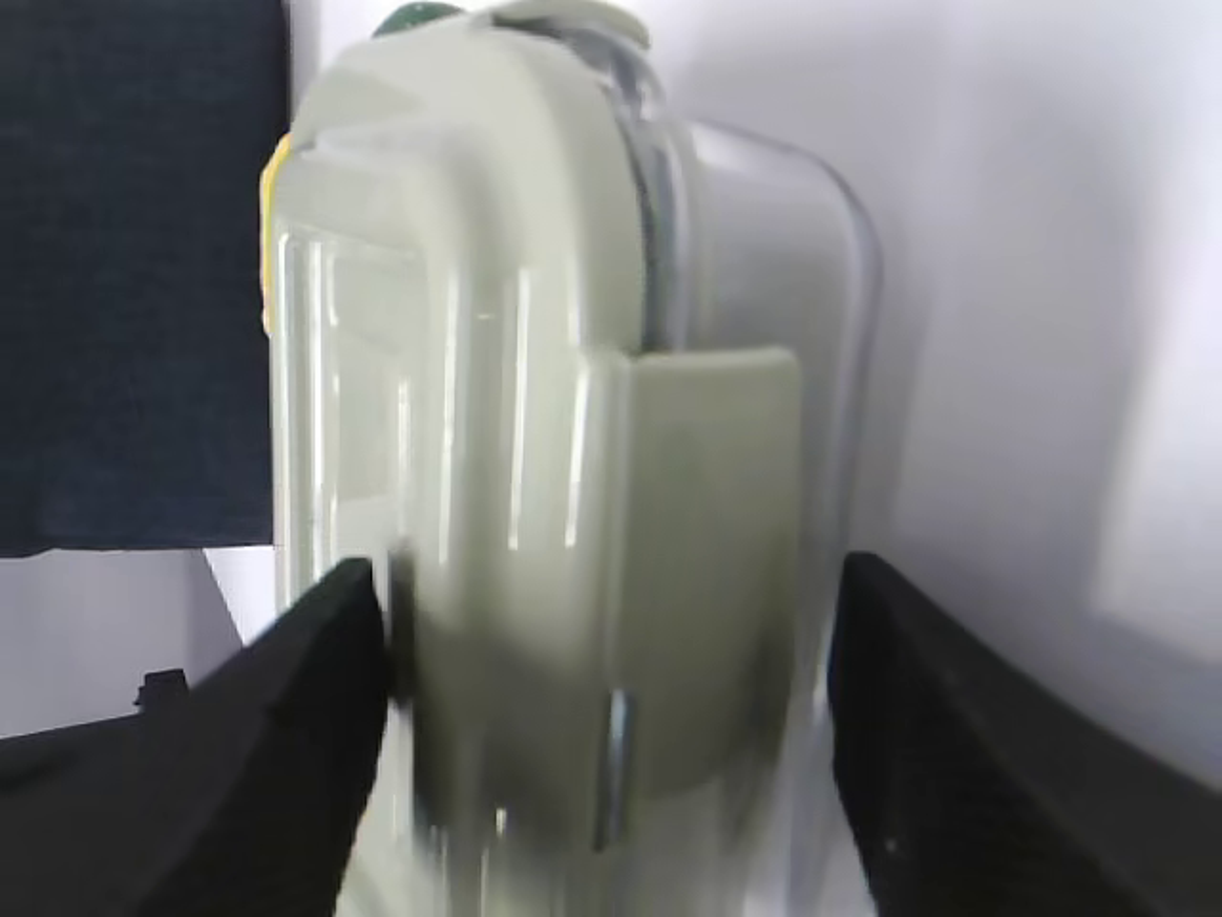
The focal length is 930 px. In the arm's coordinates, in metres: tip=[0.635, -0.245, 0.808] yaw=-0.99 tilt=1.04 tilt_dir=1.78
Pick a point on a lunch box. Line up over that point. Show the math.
Lunch box: pixel (554, 381)
Where the gripper would land: (770, 585)
Gap right in the picture ≈ 0.028 m, ignoring height (the point only appears left of the landing spot because of the viewpoint)
Gap up in the picture ≈ 0.033 m
Picture right, in the arm's axes = (cos(yaw), sin(yaw)) = (cos(-0.99), sin(-0.99)) = (0.549, -0.836)
Picture up, in the arm's axes = (-sin(yaw), cos(yaw)) = (0.836, 0.549)
Move = gap right · picture right + gap up · picture up = 0.028 · (0.549, -0.836) + 0.033 · (0.836, 0.549) = (0.043, -0.005) m
New position = tip + move = (0.635, -0.245) + (0.043, -0.005) = (0.678, -0.250) m
Distance to move = √(0.043² + (-0.005)²) = 0.043 m
Lined up before moving (within 0.02 m)? 0.043 ≥ 0.02, so no
